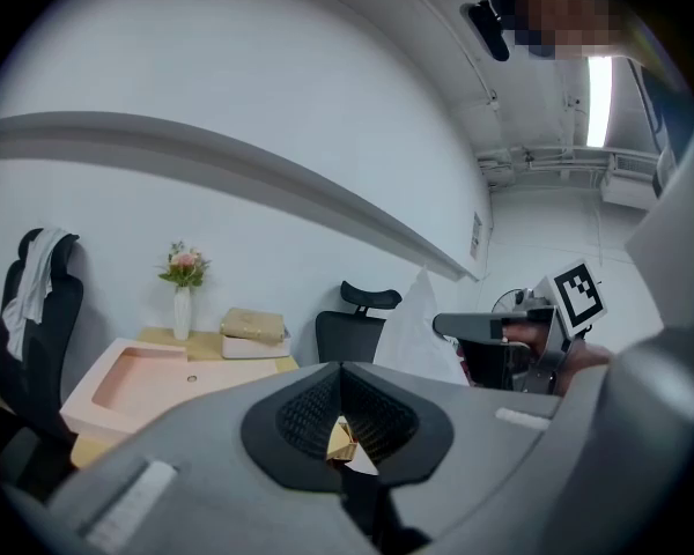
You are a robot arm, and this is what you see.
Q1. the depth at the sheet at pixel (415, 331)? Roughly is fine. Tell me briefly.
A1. Seen from the camera, the sheet at pixel (415, 331) lies at a depth of 0.19 m.

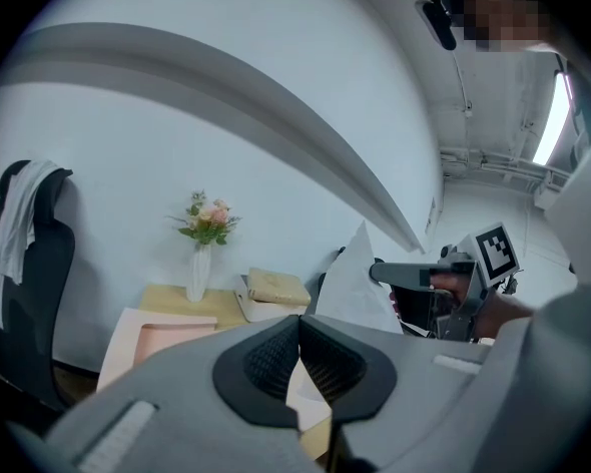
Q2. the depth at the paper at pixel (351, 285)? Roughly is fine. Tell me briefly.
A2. Seen from the camera, the paper at pixel (351, 285) lies at a depth of 0.19 m.

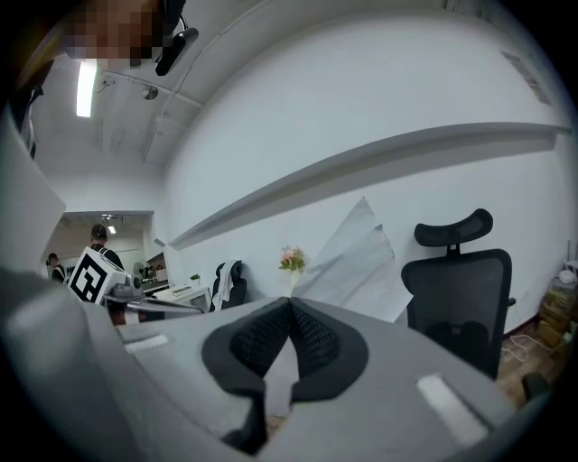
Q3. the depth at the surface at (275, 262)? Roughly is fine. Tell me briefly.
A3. Seen from the camera, the surface at (275, 262) lies at a depth of 1.02 m.

